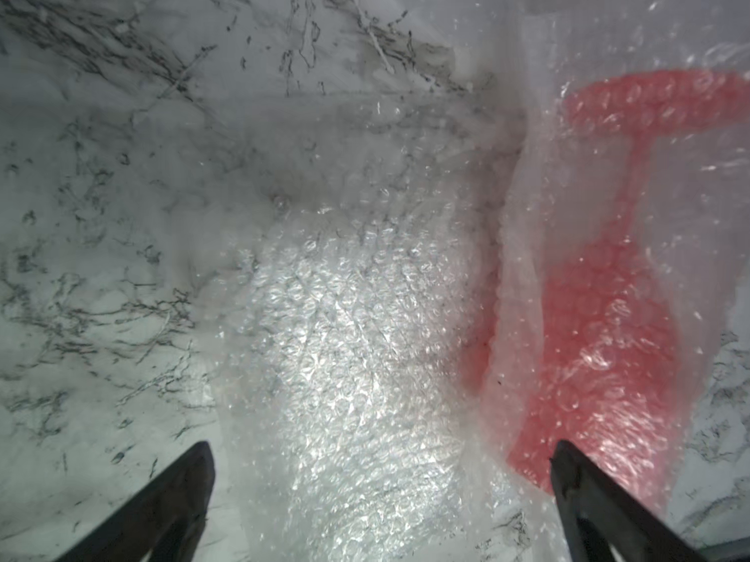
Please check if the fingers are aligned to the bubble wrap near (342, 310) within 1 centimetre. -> no
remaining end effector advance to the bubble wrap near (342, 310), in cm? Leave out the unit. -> 8.6
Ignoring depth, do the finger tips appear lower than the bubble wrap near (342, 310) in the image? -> yes
